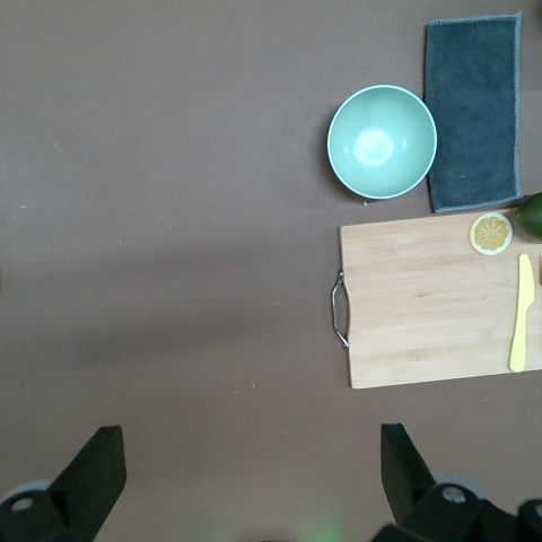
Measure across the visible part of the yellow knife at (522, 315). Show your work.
Actual size ≈ 16.9 cm
Opposite edges: (517, 372), (528, 255)
Apparent size = √((528 − 517)² + (372 − 255)²) = 118 px
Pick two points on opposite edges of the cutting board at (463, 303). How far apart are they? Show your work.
Actual size ≈ 23.3 cm
Opposite edges: (456, 215), (469, 376)
Apparent size = √((469 − 456)² + (376 − 215)²) = 162 px
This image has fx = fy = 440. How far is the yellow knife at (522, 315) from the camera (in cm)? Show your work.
Depth = focal length × actual size ÷ apparent size = 440 × 16.9 ÷ 118 = 63.0 cm
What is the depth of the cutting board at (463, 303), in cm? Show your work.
Depth = focal length × actual size ÷ apparent size = 440 × 23.3 ÷ 162 = 63.3 cm
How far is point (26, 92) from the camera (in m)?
0.548
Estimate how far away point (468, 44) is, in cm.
55.0
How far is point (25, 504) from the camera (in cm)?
10.3
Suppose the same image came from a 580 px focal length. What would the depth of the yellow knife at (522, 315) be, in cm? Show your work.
Depth = focal length × actual size ÷ apparent size = 580 × 16.9 ÷ 118 = 83.1 cm
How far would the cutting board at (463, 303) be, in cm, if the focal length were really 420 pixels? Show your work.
Depth = focal length × actual size ÷ apparent size = 420 × 23.3 ÷ 162 = 60.4 cm
